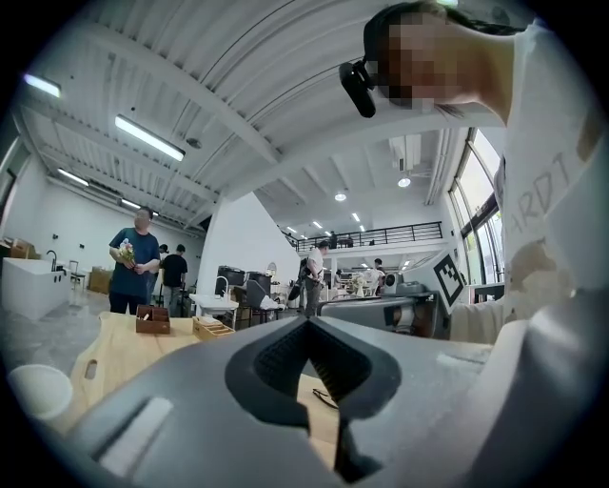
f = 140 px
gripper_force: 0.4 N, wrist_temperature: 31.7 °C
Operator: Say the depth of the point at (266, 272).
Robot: 4.39 m
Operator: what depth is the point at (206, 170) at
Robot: 2.15 m
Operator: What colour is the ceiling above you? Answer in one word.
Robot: White
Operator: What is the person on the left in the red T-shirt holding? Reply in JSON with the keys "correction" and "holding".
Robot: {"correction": "The T-shirt is dark blue, not red", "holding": "what looks like a bunch of flowers"}
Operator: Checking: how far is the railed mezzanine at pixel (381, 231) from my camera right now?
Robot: 6.60 m
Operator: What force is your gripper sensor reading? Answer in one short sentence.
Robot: My gripper force sensor reads 0.4 N.
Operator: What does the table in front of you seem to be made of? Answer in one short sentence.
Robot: The table seems to be made of light-coloured wood.
